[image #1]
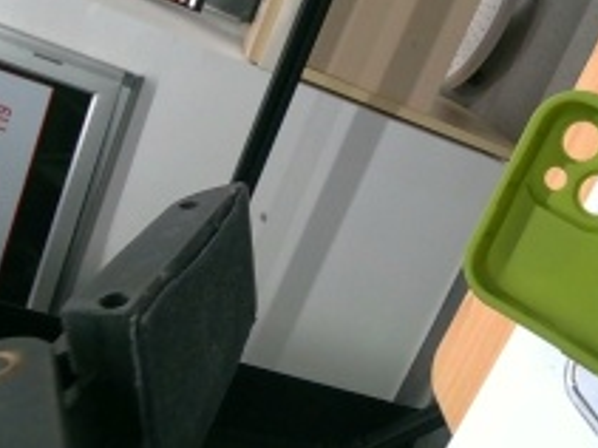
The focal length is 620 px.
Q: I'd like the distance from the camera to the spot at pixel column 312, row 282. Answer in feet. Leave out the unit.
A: 4.8
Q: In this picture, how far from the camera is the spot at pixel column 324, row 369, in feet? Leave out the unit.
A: 5.2
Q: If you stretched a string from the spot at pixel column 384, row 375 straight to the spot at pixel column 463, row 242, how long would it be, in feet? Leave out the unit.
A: 1.4
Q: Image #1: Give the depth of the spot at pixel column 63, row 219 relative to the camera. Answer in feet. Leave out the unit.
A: 4.4
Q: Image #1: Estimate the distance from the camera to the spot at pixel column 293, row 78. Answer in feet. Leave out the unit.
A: 3.2
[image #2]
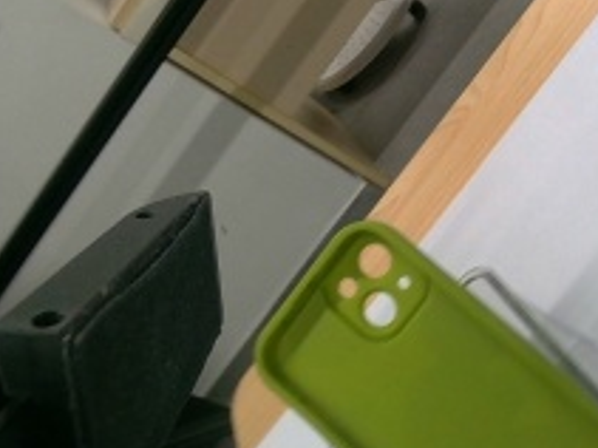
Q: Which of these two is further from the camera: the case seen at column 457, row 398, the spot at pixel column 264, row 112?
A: spot at pixel column 264, row 112
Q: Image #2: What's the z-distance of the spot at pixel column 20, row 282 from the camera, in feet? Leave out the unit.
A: 4.7
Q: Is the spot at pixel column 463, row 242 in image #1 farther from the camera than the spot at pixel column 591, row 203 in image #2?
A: Yes.
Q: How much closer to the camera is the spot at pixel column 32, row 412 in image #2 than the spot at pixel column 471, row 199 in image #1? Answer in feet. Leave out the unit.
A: 4.5
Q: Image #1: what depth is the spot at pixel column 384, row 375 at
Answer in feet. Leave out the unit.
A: 5.3
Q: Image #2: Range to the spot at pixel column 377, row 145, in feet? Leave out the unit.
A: 5.6
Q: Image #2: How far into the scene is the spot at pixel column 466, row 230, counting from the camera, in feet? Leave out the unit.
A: 1.1
